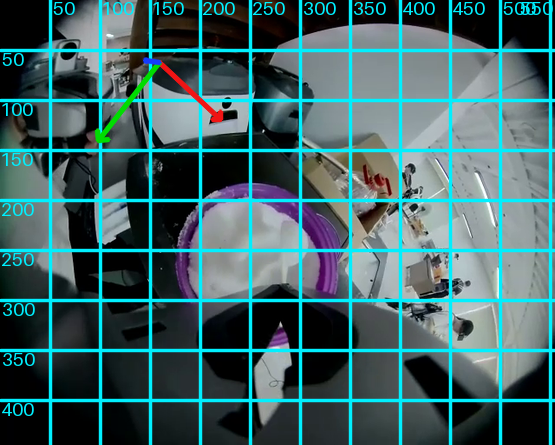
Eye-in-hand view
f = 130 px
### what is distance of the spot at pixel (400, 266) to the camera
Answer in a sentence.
The spot at pixel (400, 266) sits 2548 millimetres from the camera.

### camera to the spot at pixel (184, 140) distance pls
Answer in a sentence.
As far as I can tell, the spot at pixel (184, 140) is 330 millimetres from the camera.

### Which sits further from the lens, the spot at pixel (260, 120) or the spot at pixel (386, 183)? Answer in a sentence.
Of the spot at pixel (386, 183) and the spot at pixel (260, 120), the more distant from the viewpoint is the spot at pixel (260, 120).

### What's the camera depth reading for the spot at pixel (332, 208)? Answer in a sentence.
The estimated depth of the spot at pixel (332, 208) from the camera is 469 millimetres.

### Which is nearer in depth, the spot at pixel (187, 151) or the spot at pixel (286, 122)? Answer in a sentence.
Measured from the camera, the closer of the spot at pixel (187, 151) and the spot at pixel (286, 122) is the spot at pixel (187, 151).

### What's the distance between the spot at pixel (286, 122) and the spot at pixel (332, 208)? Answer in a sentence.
The spot at pixel (286, 122) and the spot at pixel (332, 208) are 877 millimetres apart.

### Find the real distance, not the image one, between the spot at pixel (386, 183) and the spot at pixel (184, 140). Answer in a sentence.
The spot at pixel (386, 183) and the spot at pixel (184, 140) sit about 893 millimetres from each other.

